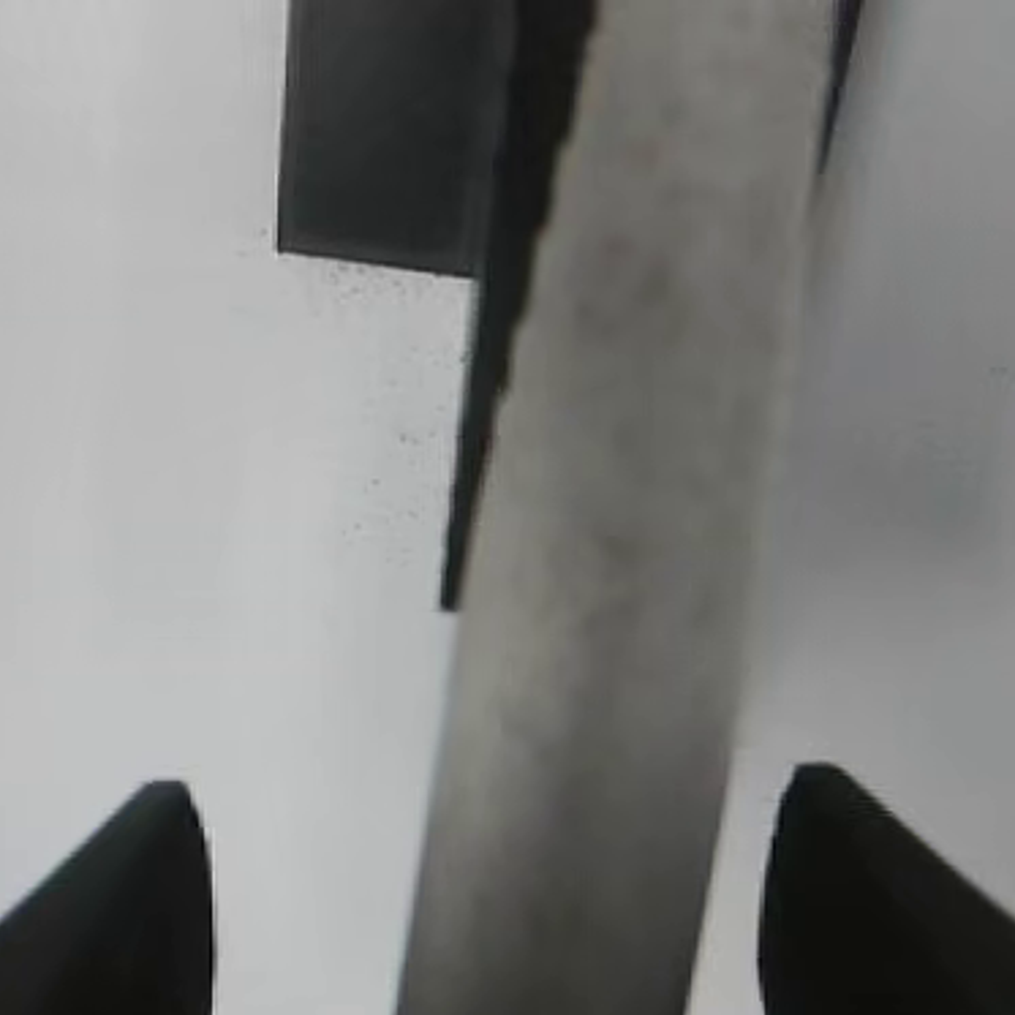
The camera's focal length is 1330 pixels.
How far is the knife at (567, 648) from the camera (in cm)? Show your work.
Physical span ~ 1.6 cm
Endpoints: (457, 630), (739, 676)
Apparent span = sqrt((739 - 457)**2 + (676 - 630)**2) = 286 px
Distance = focal length * physical span / apparent span = 1330 * 1.6 / 286 = 7.4 cm
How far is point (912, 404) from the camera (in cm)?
21.5
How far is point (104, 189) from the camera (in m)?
0.200
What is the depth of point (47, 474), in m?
0.220
